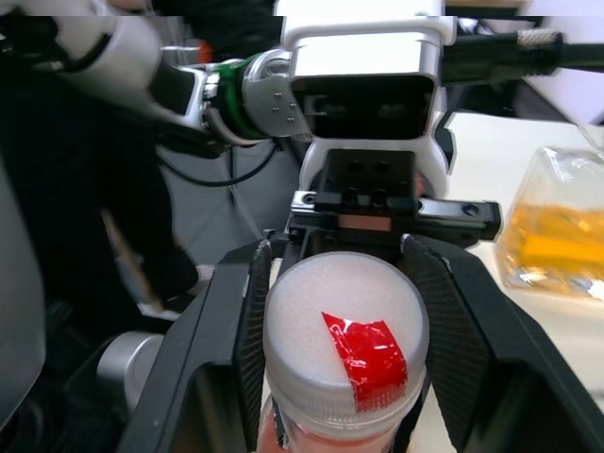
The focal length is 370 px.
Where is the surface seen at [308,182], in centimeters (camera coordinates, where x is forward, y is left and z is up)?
(15.0, -0.3, 1.6)

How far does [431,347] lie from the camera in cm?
8.0

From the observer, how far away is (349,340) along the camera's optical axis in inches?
2.94

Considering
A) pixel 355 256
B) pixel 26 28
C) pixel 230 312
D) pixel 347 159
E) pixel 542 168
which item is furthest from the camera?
pixel 542 168

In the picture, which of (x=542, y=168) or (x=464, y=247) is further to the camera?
(x=542, y=168)

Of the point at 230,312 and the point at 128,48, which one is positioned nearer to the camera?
the point at 230,312

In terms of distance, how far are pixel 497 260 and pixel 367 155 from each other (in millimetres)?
272

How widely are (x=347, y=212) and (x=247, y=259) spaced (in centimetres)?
4.9

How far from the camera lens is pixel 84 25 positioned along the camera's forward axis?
0.215m

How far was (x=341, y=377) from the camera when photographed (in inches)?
2.74

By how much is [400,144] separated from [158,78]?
0.714 feet

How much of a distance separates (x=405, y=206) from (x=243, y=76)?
0.193 meters

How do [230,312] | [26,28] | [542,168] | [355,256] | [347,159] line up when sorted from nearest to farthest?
[230,312]
[355,256]
[347,159]
[26,28]
[542,168]

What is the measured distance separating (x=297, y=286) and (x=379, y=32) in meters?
0.070

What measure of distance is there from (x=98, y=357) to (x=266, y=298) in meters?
0.400

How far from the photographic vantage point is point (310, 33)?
102mm

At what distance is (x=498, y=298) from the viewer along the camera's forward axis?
0.216 feet

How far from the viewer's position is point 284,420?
0.097 meters

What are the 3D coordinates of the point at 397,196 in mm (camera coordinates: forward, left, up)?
(119, -31, 8)

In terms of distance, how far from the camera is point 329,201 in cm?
12.4

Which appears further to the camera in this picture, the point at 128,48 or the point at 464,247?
the point at 128,48

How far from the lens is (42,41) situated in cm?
21.0

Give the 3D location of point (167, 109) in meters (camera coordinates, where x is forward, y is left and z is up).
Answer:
(0.287, 0.105, 0.088)
